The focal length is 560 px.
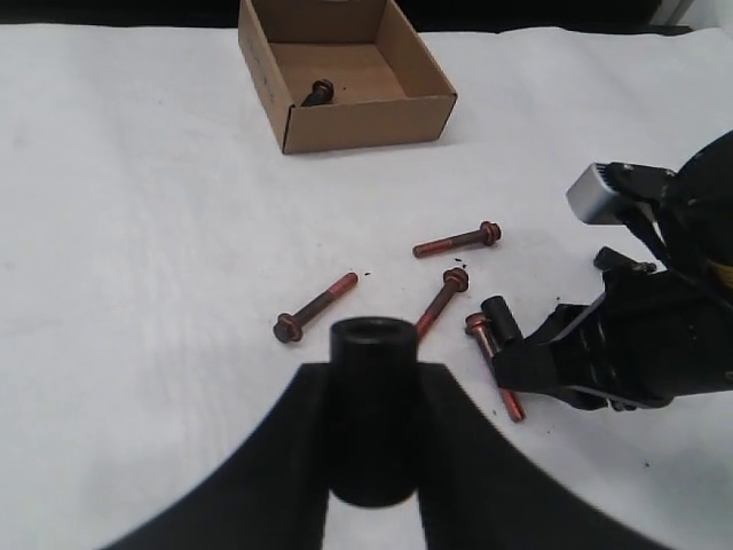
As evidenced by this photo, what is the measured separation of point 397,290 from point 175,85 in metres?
0.257

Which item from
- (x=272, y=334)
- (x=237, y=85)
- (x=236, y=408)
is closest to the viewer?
(x=236, y=408)

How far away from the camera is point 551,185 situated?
1.681 feet

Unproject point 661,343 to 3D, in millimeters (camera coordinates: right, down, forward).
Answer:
(138, 43, 267)

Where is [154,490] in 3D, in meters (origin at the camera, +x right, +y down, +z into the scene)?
(-0.107, 0.121, 0.287)

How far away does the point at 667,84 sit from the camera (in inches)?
26.73

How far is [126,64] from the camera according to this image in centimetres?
47.5

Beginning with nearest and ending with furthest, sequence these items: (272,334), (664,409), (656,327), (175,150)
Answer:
(656,327) < (272,334) < (664,409) < (175,150)

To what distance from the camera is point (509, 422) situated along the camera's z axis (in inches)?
14.08

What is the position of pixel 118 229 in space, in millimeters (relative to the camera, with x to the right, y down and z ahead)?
(-164, -14, 375)

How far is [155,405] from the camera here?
31.2 centimetres

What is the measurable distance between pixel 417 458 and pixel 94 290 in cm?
29.5

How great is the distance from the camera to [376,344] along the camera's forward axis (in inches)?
4.04

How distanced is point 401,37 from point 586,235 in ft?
0.819

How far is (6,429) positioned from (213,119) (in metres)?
0.267

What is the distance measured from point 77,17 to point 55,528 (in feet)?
1.417

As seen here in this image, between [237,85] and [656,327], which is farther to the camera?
[237,85]

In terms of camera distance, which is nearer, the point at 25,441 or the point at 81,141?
the point at 25,441

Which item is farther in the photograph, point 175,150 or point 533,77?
point 533,77

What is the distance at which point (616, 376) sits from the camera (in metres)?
0.282

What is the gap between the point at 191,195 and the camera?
40.8 centimetres

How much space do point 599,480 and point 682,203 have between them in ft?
0.644

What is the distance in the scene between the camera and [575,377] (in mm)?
299
